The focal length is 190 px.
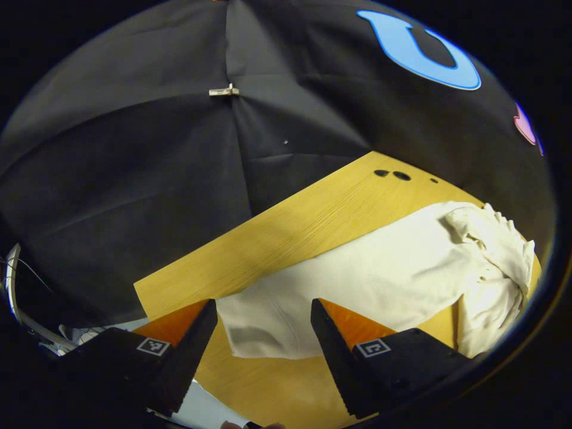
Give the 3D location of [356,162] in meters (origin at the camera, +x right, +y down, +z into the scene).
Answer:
(0.208, -0.169, 0.511)

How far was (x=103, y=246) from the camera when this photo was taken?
1.356 ft

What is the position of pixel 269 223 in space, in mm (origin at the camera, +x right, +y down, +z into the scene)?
(-26, 17, 302)

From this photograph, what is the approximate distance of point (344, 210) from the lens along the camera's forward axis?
331 millimetres

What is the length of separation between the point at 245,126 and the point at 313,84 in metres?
0.291

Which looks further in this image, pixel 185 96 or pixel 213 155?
pixel 213 155

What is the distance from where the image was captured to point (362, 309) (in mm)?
182

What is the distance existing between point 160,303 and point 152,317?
0.082 ft

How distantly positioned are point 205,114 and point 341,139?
0.458 meters

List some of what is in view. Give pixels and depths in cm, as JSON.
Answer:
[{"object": "garment", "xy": [374, 280], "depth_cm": 21.3}]

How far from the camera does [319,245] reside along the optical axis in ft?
0.871

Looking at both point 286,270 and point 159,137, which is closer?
point 286,270

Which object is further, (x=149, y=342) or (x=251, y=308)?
(x=251, y=308)

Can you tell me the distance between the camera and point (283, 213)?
325mm

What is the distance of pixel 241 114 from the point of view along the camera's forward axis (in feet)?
1.772

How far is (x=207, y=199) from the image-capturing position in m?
0.607

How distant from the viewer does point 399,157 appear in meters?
0.545

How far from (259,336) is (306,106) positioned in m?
0.693
